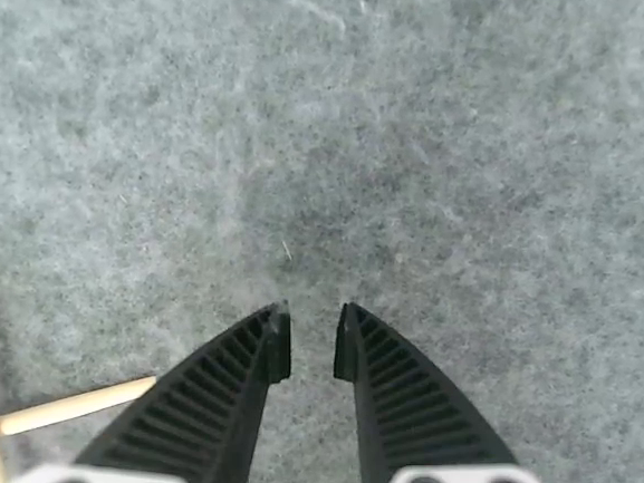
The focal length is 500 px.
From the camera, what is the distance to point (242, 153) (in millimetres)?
138

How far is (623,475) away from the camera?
13.9cm

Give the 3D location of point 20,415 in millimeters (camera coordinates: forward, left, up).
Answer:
(142, 84, -49)

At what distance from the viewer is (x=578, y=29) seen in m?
0.13

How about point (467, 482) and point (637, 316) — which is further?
point (637, 316)

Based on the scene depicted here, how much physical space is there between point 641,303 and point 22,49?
7.21 inches

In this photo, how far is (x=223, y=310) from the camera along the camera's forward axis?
0.14 m

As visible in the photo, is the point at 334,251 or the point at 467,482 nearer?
the point at 467,482

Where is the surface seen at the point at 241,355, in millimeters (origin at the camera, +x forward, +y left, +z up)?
(106, 17, -24)

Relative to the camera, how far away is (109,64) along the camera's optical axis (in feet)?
0.46

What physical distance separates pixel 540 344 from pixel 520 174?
0.05 meters

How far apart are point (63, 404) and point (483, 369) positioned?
117 millimetres

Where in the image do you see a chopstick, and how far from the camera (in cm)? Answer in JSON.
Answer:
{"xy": [71, 406], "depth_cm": 14.1}

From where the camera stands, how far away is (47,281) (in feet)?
0.47

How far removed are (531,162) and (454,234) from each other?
2.8 centimetres

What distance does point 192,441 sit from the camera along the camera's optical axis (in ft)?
0.27

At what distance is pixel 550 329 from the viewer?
0.450ft
